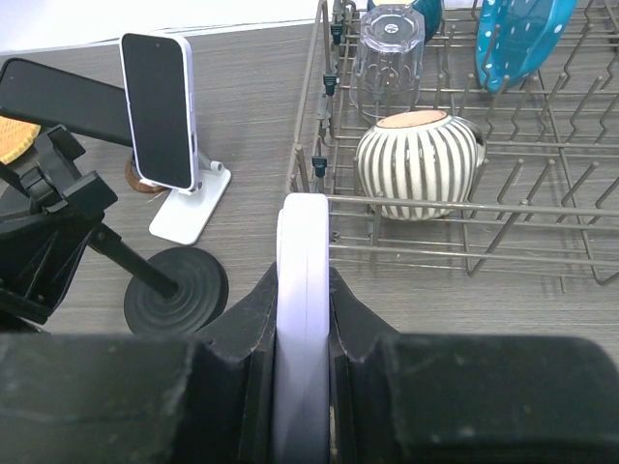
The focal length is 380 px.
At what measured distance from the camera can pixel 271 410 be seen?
0.271 ft

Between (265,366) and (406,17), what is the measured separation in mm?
402

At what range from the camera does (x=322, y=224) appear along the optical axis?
9.8 cm

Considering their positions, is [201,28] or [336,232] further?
[201,28]

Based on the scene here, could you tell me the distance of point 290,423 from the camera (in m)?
0.08

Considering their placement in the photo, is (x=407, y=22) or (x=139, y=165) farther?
(x=139, y=165)

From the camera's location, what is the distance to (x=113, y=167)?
1.690 feet

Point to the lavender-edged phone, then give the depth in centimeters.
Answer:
(302,280), 8.9 centimeters

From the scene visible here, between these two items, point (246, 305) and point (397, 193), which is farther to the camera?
point (397, 193)

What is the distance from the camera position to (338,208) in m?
0.43

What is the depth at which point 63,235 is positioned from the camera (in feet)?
0.81

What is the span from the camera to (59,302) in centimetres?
24.7

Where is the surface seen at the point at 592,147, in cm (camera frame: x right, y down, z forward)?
(31.2, -9.3, 41.5)

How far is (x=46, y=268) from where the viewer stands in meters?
0.24

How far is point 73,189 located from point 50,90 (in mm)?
253

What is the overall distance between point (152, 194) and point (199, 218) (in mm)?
87

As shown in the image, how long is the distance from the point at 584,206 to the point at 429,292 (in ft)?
0.62

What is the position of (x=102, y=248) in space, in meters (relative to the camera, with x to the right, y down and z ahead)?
(-0.158, 0.013, 0.284)
